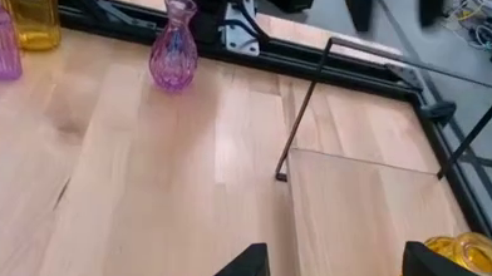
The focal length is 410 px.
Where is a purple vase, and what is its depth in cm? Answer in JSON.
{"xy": [173, 53], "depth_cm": 50.1}
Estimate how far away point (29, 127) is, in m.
0.424
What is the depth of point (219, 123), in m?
0.522
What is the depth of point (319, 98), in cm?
63.5
